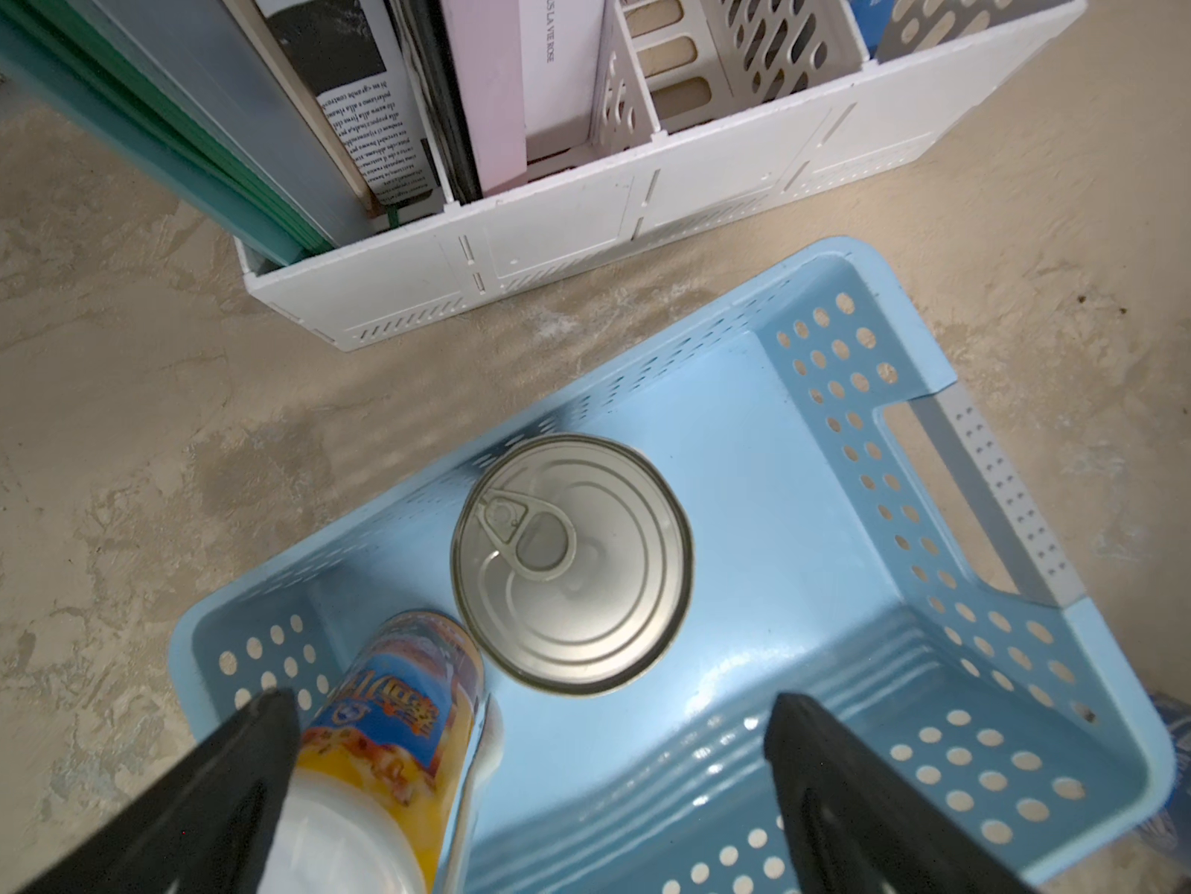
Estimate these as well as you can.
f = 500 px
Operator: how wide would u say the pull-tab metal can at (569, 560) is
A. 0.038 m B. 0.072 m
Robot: B
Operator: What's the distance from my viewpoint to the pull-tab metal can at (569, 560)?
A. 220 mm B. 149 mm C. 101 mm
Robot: B
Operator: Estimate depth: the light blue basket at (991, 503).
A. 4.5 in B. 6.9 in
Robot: B
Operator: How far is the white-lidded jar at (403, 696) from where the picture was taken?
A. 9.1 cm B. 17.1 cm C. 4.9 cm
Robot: B
